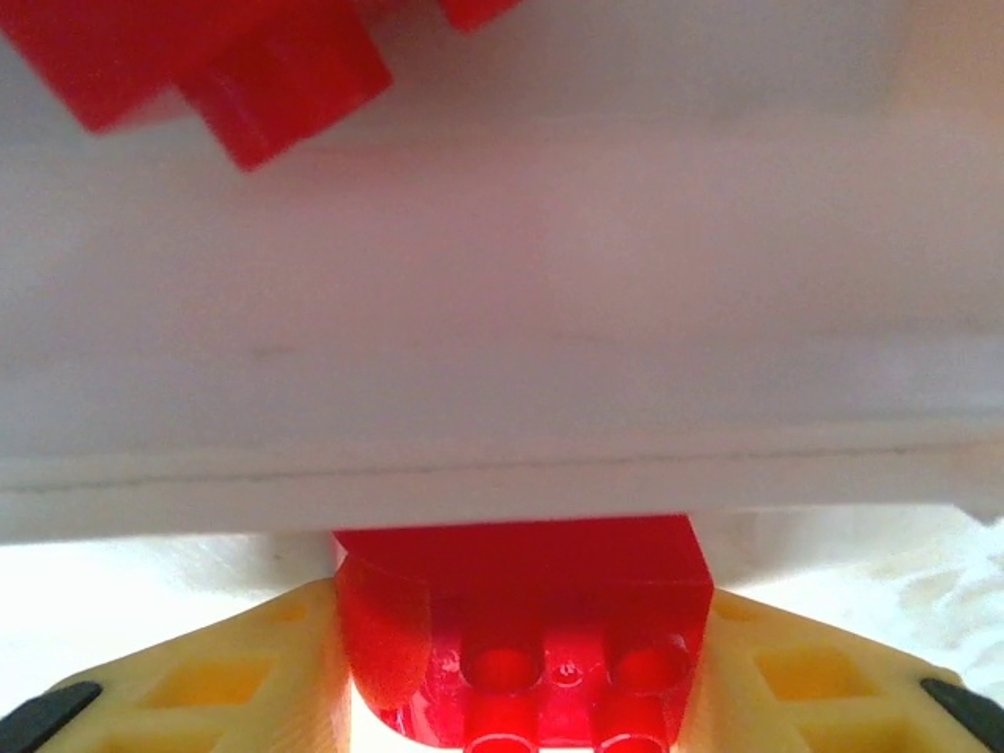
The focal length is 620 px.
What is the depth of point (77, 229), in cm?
6.4
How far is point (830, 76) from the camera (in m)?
0.060
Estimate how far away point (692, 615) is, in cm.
7.2
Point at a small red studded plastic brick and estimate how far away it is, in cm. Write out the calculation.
Pixel: (526, 604)
Edge pixels: (345, 649), (704, 631)
Size in pixels = sqrt((704 - 345)^2 + (649 - 631)^2) = 359 px
True size ≈ 4.5 cm
Depth = focal length * true size / size in pixels = 620 * 4.5 / 359 = 7.8 cm
